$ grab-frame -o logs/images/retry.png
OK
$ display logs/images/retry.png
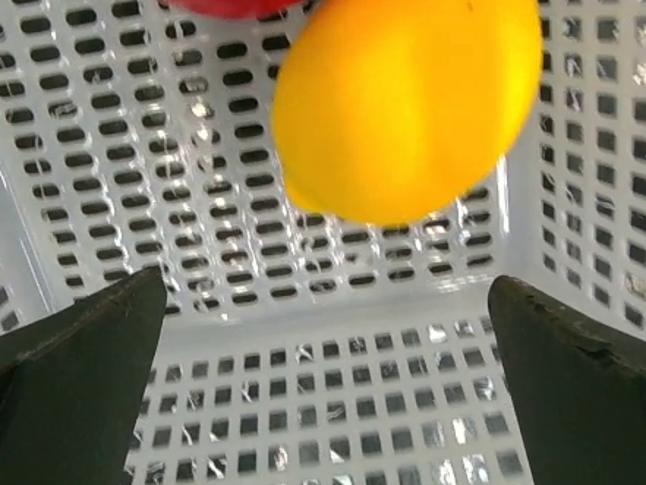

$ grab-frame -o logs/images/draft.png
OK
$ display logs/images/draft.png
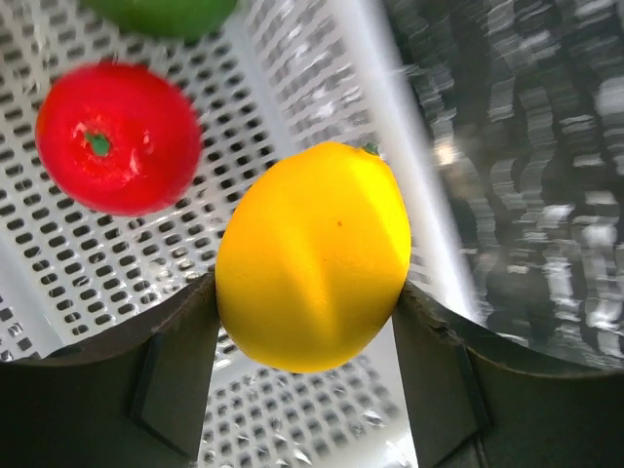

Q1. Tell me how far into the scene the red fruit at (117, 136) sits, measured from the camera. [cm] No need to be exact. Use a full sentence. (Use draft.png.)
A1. The camera sees the red fruit at (117, 136) at a depth of 17 centimetres.

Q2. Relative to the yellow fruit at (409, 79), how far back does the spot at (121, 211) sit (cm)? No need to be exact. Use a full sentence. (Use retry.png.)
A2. Along the optical axis, the spot at (121, 211) is offset behind the yellow fruit at (409, 79) by 8 centimetres.

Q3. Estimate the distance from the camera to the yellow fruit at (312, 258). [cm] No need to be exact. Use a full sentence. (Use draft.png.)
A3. By my estimate, the yellow fruit at (312, 258) is 12 centimetres from the camera.

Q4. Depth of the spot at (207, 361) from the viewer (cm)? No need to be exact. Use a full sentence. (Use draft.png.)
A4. The spot at (207, 361) has a depth from the camera of 12 centimetres.

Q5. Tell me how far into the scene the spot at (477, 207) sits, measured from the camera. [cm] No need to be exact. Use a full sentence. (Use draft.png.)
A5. The camera is separated from the spot at (477, 207) by 28 centimetres.

